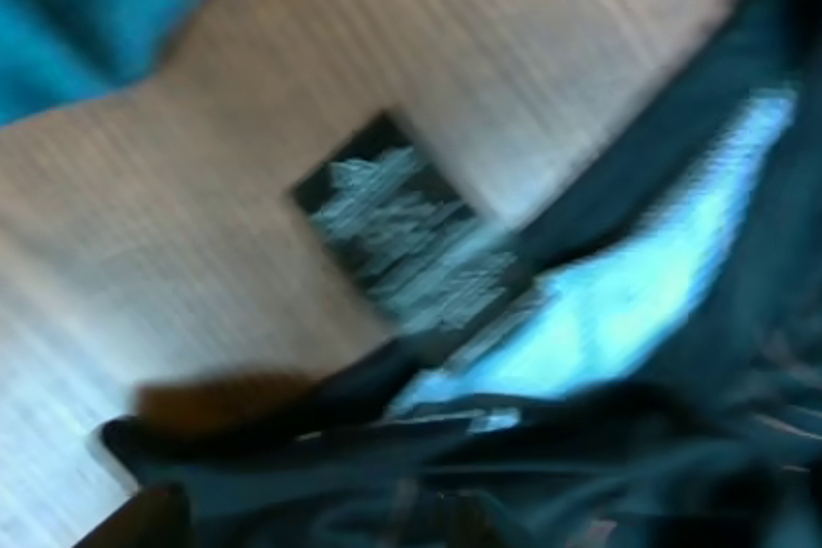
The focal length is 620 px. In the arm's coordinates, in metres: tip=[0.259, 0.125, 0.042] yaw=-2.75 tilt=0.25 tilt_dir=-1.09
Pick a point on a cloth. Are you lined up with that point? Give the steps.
Cloth: at (25, 29)
Spot straight below the gripper: (323, 390)
Gap right in the image ~ -0.052 m
Gap up in the image ~ 0.075 m
Image right, in the arm's axes = (cos(yaw), sin(yaw)) = (cos(-2.75), sin(-2.75)) = (-0.924, -0.382)
Image up, in the arm's axes = (-sin(yaw), cos(yaw)) = (0.382, -0.924)
Move = gap right * image right + gap up * image up = -0.052 * (-0.924, -0.382) + 0.075 * (0.382, -0.924) = (0.077, -0.049) m
New position = tip + move = (0.259, 0.125) + (0.077, -0.049) = (0.336, 0.076) m
Length of the move = sqrt(0.077**2 + (-0.049)**2) = 0.091 m
Lined up (within 0.02 m)? 0.091 >= 0.02, so no
